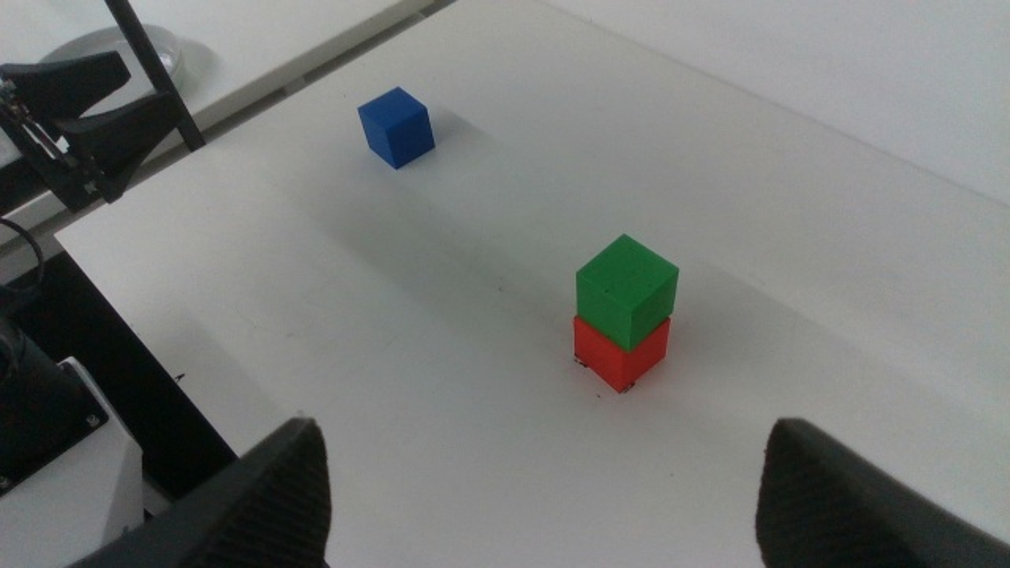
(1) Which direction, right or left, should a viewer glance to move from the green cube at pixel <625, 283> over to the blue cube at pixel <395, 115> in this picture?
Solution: left
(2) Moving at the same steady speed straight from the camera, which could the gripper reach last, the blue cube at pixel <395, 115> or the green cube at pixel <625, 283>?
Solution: the blue cube
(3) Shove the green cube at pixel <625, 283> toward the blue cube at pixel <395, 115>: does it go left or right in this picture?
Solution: left
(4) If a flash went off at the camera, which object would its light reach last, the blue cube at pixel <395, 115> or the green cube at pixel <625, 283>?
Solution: the blue cube
